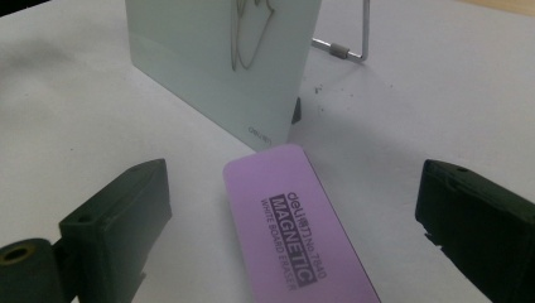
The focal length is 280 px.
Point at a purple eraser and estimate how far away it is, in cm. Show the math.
Position in the image: (303, 265)
Edges: (242, 251), (339, 221)
Apparent size = √((339 − 242)² + (251 − 221)²) = 102 px
Real size ≈ 4.9 cm
Distance = focal length × real size ÷ apparent size = 280 × 4.9 ÷ 102 = 13.5 cm
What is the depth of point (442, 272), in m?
0.140
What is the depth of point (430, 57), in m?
0.257
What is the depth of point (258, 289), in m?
0.118
